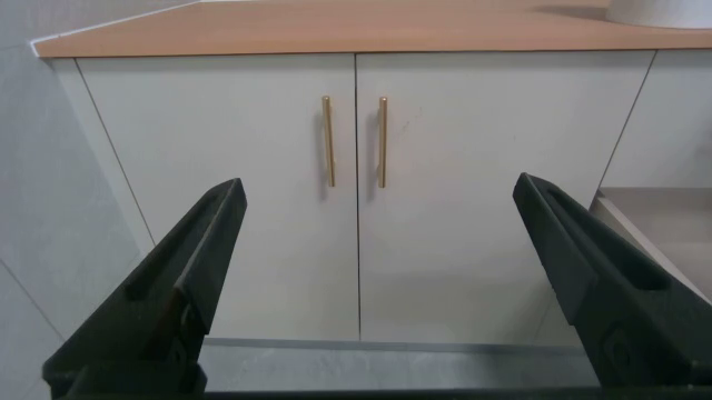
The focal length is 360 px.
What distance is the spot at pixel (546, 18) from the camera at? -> 56.3cm.
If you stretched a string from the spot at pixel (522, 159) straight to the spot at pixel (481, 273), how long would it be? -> 25.0cm.
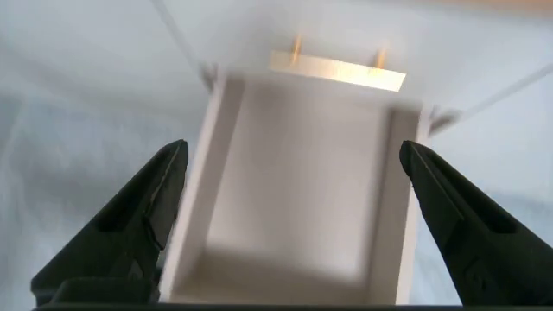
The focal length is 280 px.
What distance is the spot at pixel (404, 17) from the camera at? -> 23.0cm.
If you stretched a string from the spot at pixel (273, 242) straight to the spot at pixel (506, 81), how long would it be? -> 43.5cm.
